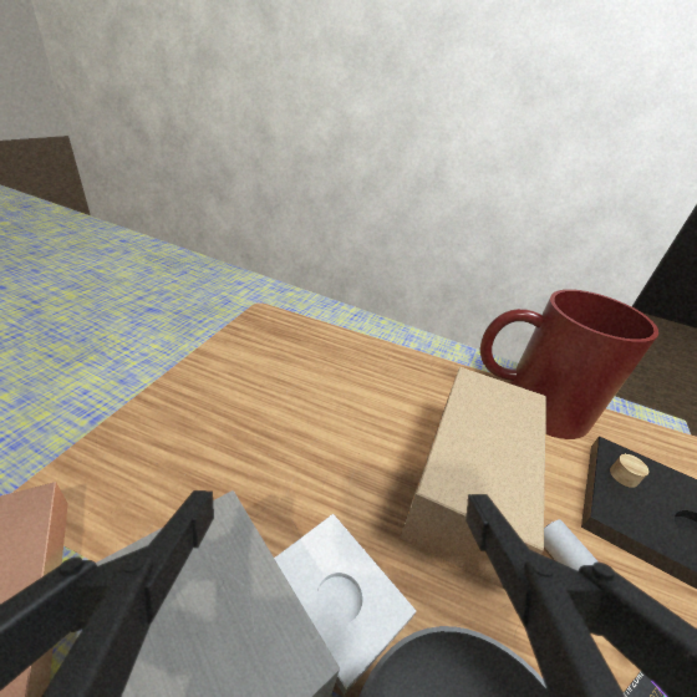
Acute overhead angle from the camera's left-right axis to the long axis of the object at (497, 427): 66°
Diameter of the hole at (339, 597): 2 cm
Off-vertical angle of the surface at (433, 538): 0°
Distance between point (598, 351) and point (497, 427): 9 cm
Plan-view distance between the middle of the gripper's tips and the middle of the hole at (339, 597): 1 cm
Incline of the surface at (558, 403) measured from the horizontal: 90°
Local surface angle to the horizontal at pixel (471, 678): 54°
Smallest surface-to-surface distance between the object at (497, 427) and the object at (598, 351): 2 cm
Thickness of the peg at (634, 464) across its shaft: 2 cm
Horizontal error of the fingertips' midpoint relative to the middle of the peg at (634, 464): 23 cm
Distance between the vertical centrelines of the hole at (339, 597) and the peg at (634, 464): 22 cm
